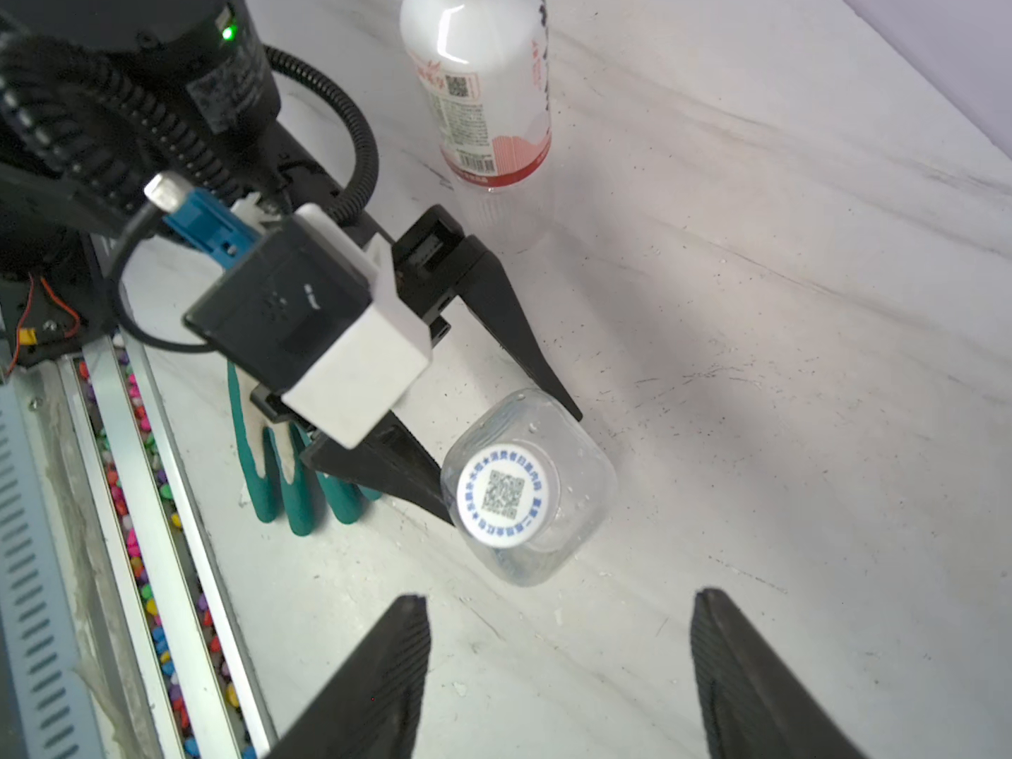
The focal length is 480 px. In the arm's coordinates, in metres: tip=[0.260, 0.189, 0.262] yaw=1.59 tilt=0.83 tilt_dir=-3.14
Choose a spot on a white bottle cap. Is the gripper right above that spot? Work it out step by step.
White bottle cap: pixel (504, 502)
Where the gripper would land: (552, 563)
Offset right in the image: about -0.017 m
Offset up in the image: about 0.023 m
Image right, in the arm's axes = (cos(yaw), sin(yaw)) = (cos(1.59), sin(1.59)) = (-0.019, 1.000)
Image up, in the arm's axes = (-sin(yaw), cos(yaw)) = (-1.000, -0.019)
Move = offset right * image right + offset up * image up = -0.017 * (-0.019, 1.000) + 0.023 * (-1.000, -0.019) = (-0.023, -0.017) m
Goal = tip + move = (0.260, 0.189) + (-0.023, -0.017) = (0.237, 0.172) m
Length of the move = sqrt((-0.023)^2 + (-0.017)^2) = 0.029 m
Lined up (within 0.02 m)? 0.029 >= 0.02, so no
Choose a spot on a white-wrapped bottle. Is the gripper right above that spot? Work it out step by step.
White-wrapped bottle: pixel (472, 16)
Where the gripper would land: (552, 563)
Offset right in the image: about -0.040 m
Offset up in the image: about 0.223 m
Image right, in the arm's axes = (cos(yaw), sin(yaw)) = (cos(1.59), sin(1.59)) = (-0.019, 1.000)
Image up, in the arm's axes = (-sin(yaw), cos(yaw)) = (-1.000, -0.019)
Move = offset right * image right + offset up * image up = -0.040 * (-0.019, 1.000) + 0.223 * (-1.000, -0.019) = (-0.222, -0.044) m
Goal = tip + move = (0.260, 0.189) + (-0.222, -0.044) = (0.038, 0.145) m
Length of the move = sqrt((-0.222)^2 + (-0.044)^2) = 0.226 m
Lined up (within 0.02 m)? 0.226 >= 0.02, so no
